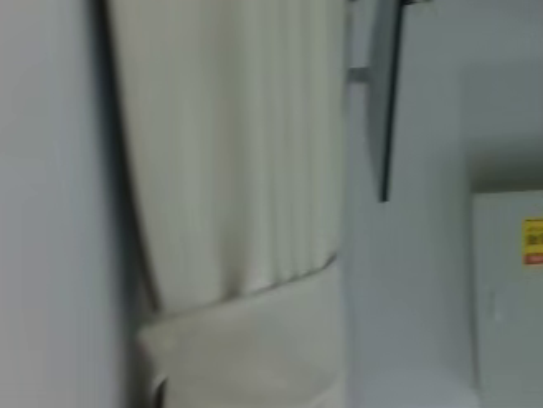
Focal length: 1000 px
**What's the z-distance of the spot at pixel <464, 347> from the camera, in cm? Roughly is fine.**
402 centimeters

**Tell which is farther away: the spot at pixel <535, 341> or the spot at pixel <271, 91>.**
The spot at pixel <535, 341>

**Which one is closer to the lens, the spot at pixel <32, 370> or the spot at pixel <119, 174>, in this image?**
The spot at pixel <32, 370>

**Guess how far the spot at pixel <9, 99> is from the lens. Measure in cm. Roughly is fine.**
63 centimeters

**What depth does the camera see the spot at pixel <127, 190> at, in cm? Roughly is fine.**
87 centimeters

**Estimate, in the real 3D scene, the distance from the spot at pixel <271, 91> to the spot at pixel <32, 370>. Measure in cm. Roughly is fine.**
29 centimeters

